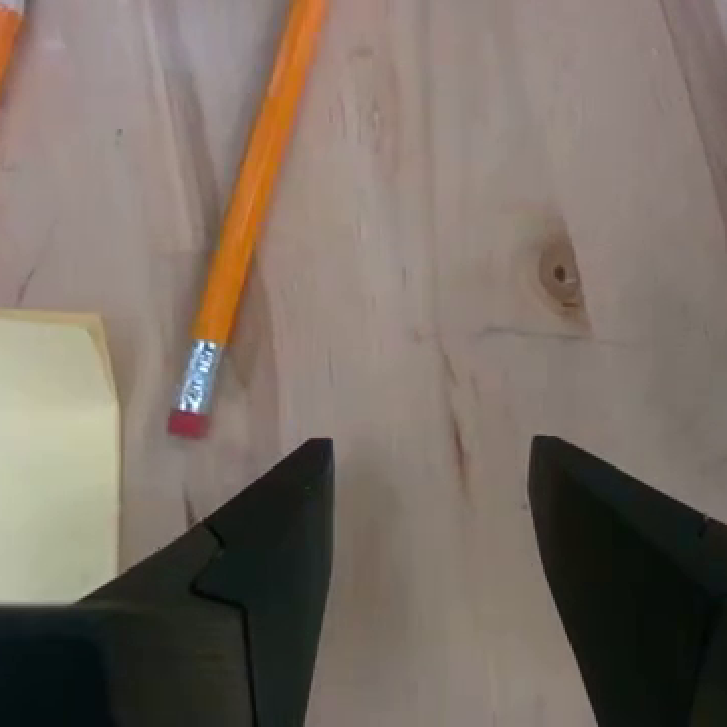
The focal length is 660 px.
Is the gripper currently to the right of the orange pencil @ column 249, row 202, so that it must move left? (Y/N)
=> Y
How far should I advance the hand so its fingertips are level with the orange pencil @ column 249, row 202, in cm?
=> 4.4 cm
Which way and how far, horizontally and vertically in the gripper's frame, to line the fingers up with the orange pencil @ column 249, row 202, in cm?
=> left 3.8 cm, then up 3.9 cm
